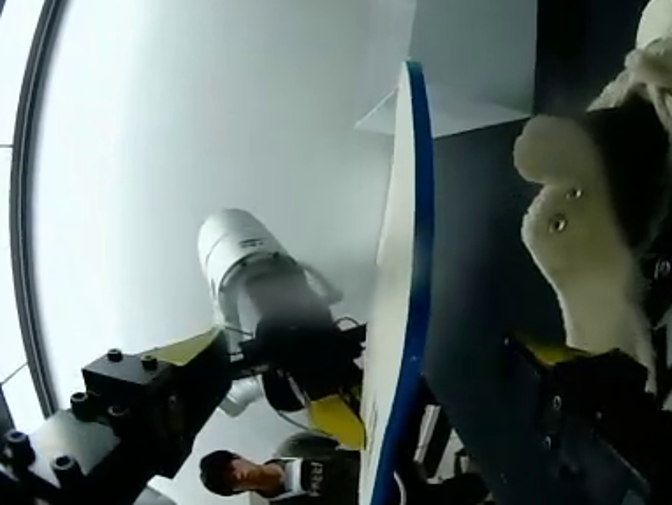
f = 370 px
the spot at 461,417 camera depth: 40 cm
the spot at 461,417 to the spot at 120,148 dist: 170 cm
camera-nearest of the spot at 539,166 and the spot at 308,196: the spot at 539,166
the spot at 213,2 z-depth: 131 cm
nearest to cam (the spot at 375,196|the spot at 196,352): the spot at 196,352
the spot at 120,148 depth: 146 cm
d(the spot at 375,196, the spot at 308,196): 29 cm
